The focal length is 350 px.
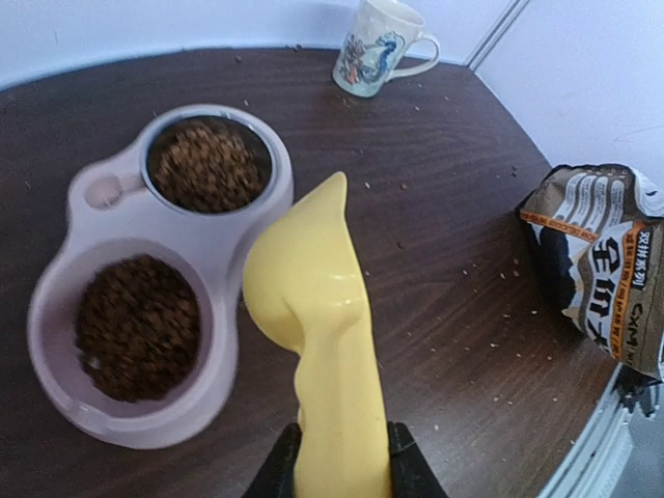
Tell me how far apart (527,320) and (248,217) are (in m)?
0.355

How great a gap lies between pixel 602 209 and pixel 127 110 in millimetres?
563

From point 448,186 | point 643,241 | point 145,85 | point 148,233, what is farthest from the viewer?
point 448,186

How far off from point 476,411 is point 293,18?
595mm

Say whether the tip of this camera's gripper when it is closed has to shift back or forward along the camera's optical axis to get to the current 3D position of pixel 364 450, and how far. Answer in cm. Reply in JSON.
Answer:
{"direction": "back", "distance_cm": 2.2}

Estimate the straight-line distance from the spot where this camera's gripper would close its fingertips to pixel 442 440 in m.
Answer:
0.241

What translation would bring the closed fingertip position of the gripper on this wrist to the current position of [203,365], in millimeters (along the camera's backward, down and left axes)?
(-109, 14, 87)

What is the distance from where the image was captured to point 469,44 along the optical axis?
27.52 inches

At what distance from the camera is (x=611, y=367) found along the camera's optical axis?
0.435 meters

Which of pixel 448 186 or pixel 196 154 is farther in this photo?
pixel 448 186

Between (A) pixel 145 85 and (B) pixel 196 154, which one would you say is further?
(A) pixel 145 85

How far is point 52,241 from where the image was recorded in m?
0.231

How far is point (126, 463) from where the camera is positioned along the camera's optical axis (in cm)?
18.6

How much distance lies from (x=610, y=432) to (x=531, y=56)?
787 mm

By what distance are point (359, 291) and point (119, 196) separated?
22.1cm

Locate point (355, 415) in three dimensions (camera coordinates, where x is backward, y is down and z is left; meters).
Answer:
(-0.078, 0.037, -0.003)

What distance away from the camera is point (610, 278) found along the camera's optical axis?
0.285 meters

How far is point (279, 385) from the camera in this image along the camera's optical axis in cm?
25.8

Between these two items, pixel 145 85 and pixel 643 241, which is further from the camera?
pixel 145 85

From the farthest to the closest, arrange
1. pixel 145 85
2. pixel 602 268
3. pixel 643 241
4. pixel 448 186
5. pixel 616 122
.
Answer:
pixel 616 122 → pixel 448 186 → pixel 145 85 → pixel 602 268 → pixel 643 241

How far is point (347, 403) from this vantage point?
3.15 inches

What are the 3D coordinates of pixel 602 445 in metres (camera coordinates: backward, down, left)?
(-0.354, 0.265, -0.373)

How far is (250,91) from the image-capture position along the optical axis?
400 millimetres

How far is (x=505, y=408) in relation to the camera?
32.6 centimetres

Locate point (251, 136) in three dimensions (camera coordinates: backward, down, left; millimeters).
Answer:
(-306, -115, 84)

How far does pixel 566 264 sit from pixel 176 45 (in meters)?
0.596

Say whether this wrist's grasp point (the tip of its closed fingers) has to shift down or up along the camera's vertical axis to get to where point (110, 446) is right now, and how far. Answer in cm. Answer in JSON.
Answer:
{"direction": "down", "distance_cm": 8.0}
